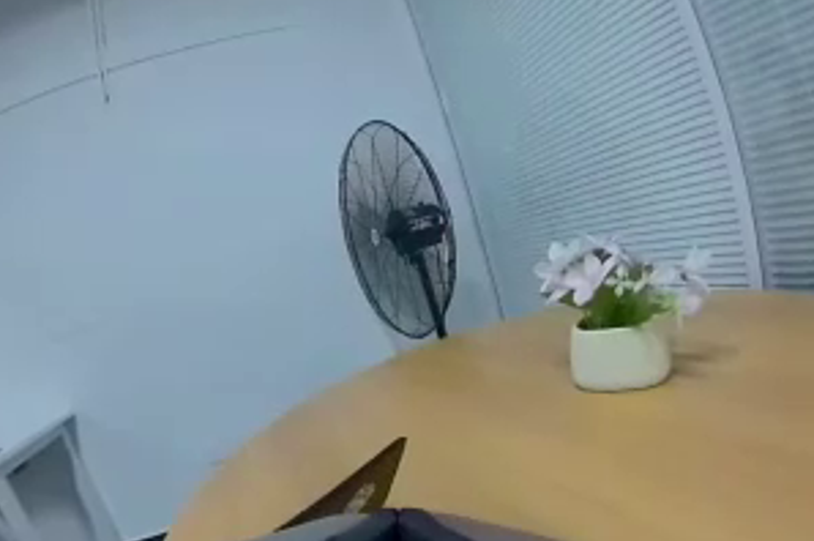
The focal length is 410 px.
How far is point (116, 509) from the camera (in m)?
1.562
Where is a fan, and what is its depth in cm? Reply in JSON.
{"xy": [394, 200], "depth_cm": 147.2}
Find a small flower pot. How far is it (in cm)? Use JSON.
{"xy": [613, 362], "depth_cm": 45.7}
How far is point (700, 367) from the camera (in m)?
0.441
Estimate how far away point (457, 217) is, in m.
1.715
